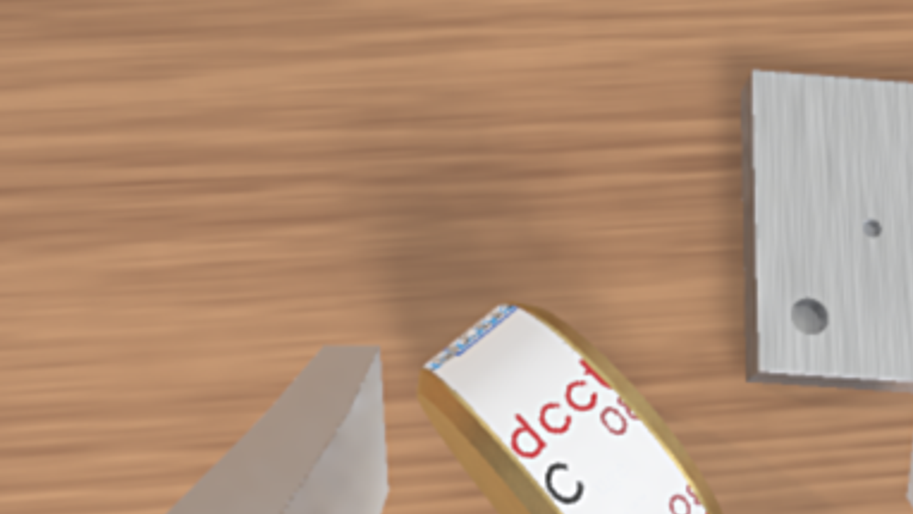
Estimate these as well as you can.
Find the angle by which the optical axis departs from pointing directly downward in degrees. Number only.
18
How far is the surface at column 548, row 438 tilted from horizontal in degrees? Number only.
8
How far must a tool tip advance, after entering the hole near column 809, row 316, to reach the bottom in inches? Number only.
0.3
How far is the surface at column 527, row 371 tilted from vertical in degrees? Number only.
61
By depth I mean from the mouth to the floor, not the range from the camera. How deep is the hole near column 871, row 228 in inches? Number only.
0.2
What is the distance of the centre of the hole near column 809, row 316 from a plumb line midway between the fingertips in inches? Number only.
3.7
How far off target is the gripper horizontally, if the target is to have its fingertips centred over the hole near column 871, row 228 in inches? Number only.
5.1
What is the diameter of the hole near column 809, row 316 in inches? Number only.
0.5
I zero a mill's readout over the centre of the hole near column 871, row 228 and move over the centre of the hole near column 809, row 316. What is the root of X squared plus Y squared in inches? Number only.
1.4
